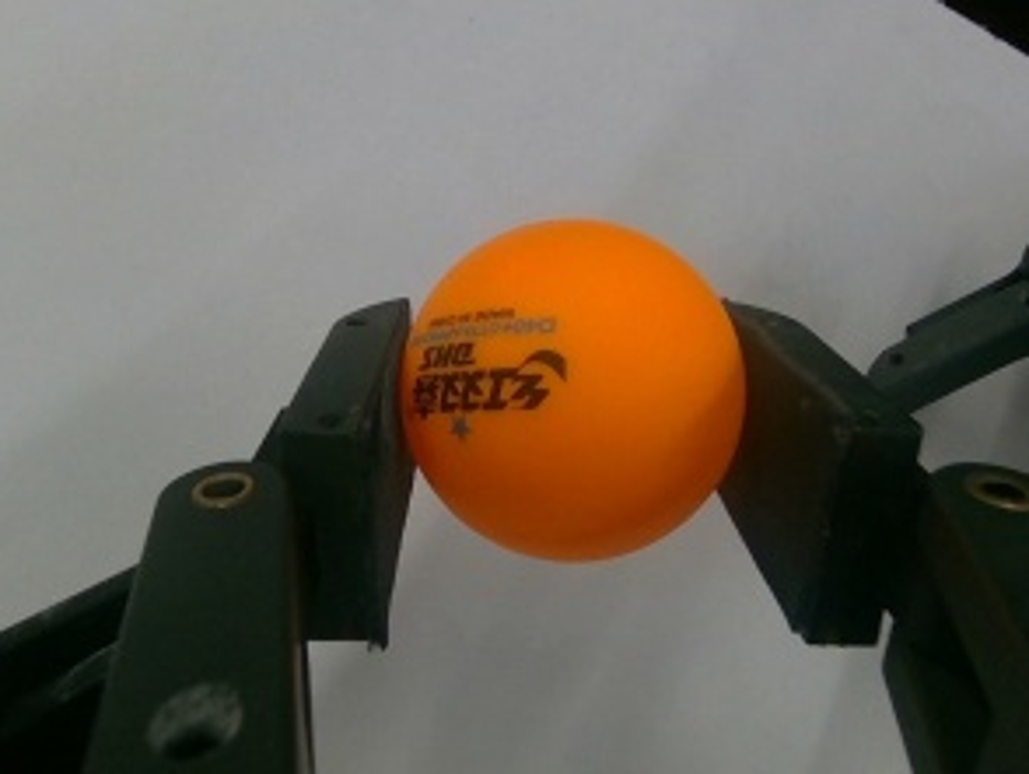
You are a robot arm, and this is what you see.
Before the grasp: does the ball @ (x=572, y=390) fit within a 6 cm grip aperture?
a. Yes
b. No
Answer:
a
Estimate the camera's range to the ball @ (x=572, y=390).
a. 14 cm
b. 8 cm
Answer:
b
